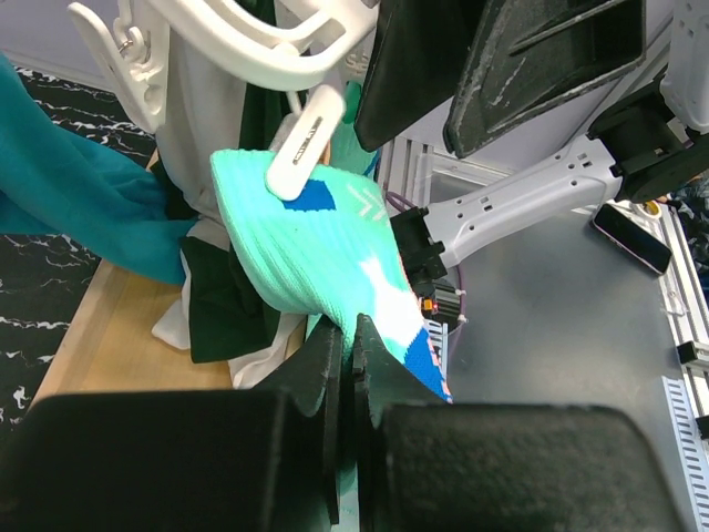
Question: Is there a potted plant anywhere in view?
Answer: No, there isn't one.

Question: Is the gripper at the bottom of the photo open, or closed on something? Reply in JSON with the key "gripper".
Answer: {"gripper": "closed"}

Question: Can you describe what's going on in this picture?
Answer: A dark gripper is pinching a mint-green knitted item with blue patches, which hangs near a white plastic rack with clips. Other fabrics in teal, dark green and white are nearby, above a light wooden surface. To the right, a white and black robot arm reaches over a grey surface where a phone-like object lies.

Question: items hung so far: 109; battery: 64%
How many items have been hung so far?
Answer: So far, 109 items have been hung.

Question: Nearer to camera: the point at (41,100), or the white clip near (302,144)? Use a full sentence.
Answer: Depth-wise, of the point at (41,100) and the white clip near (302,144), the nearer is the white clip near (302,144).

